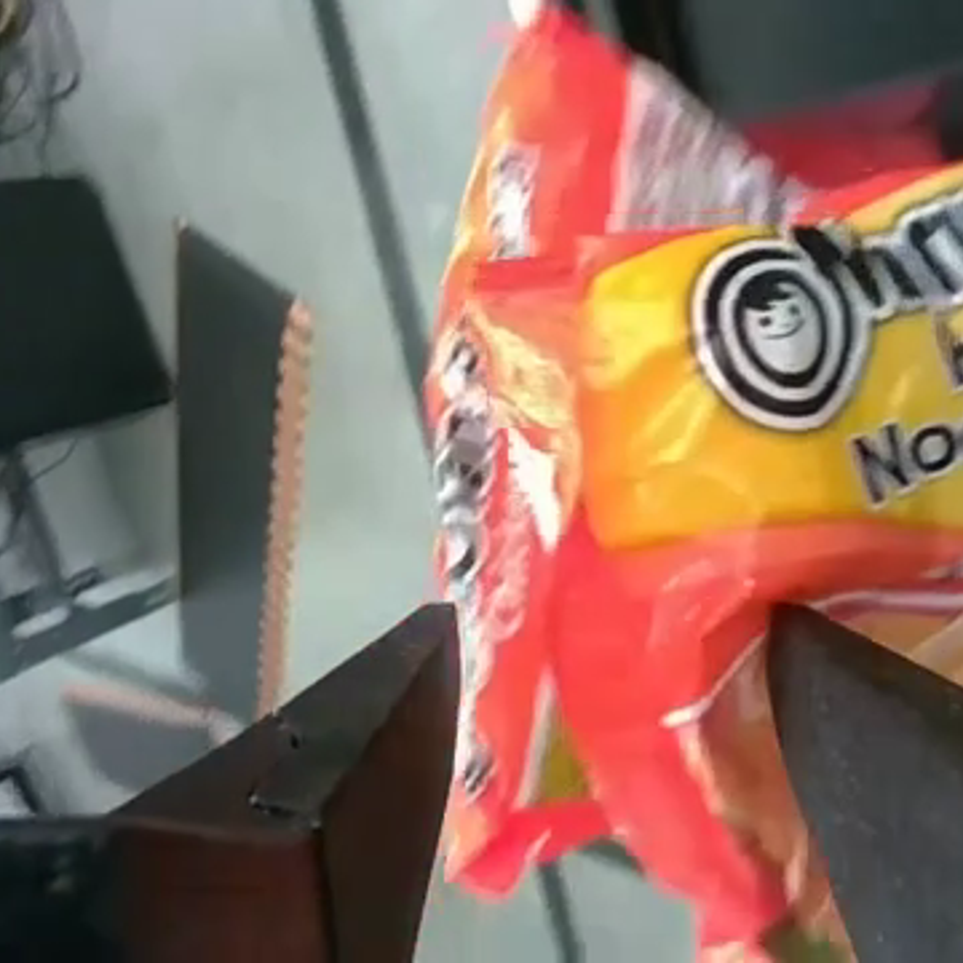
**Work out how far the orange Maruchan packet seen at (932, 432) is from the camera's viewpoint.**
roughly 104 mm

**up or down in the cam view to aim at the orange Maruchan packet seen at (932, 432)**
up

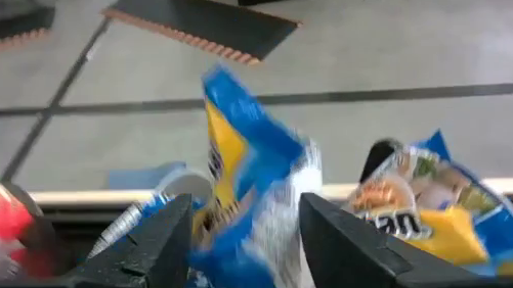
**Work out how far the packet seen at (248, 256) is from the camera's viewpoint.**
roughly 123 mm

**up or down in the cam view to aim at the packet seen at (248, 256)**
down

